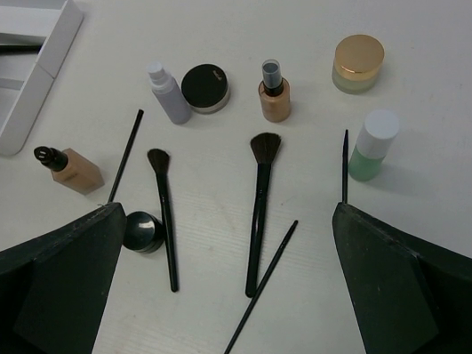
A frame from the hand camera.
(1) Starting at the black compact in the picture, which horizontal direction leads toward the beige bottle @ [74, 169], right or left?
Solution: left
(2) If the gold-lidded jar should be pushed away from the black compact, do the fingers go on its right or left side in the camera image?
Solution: left
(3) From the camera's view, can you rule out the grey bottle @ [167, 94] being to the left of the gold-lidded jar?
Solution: no
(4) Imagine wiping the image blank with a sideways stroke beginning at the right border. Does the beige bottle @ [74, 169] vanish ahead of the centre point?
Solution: no
